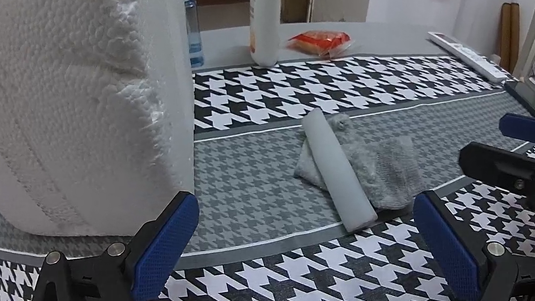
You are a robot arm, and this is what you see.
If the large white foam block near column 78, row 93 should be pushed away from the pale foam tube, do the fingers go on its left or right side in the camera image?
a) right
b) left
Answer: a)
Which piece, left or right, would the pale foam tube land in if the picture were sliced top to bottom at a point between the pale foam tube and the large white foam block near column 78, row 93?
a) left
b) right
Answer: b)
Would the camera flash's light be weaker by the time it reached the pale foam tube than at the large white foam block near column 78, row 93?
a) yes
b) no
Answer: a)
